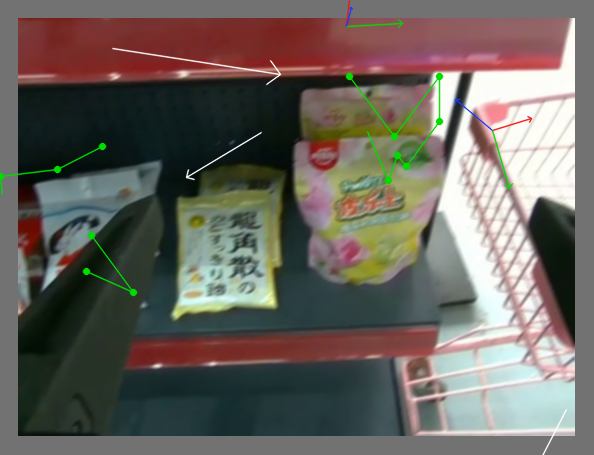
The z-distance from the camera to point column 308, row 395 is 94.4 cm.
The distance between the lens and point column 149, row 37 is 27.4 cm.
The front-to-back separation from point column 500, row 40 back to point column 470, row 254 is 102.9 cm.
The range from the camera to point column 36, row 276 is 62.9 cm.
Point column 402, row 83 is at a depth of 59.6 cm.
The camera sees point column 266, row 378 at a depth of 96.4 cm.
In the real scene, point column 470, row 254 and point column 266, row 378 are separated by 67.8 cm, point to point.
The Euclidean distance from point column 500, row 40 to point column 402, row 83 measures 32.5 cm.
